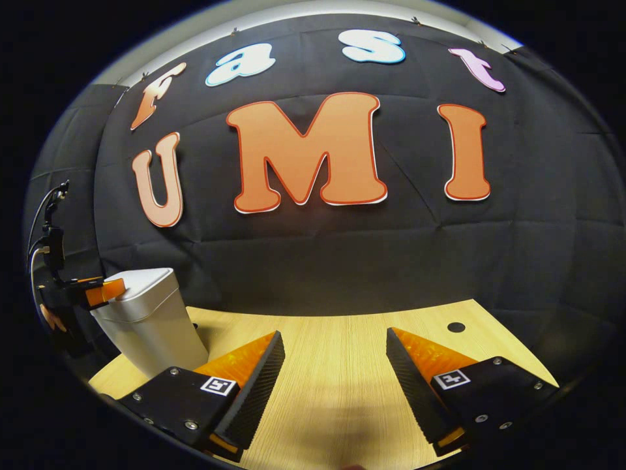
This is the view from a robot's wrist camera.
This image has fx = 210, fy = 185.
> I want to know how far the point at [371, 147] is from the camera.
43.5 cm.
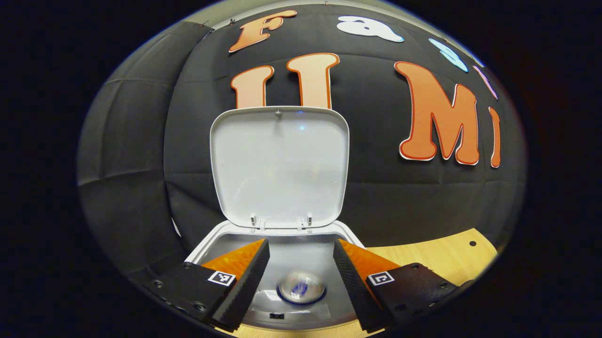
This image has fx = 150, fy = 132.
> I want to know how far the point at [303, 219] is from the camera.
24.7 cm.
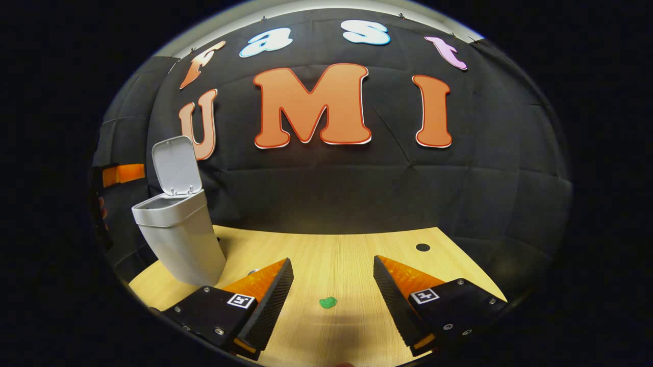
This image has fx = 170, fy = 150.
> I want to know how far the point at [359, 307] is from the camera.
27.3 cm.
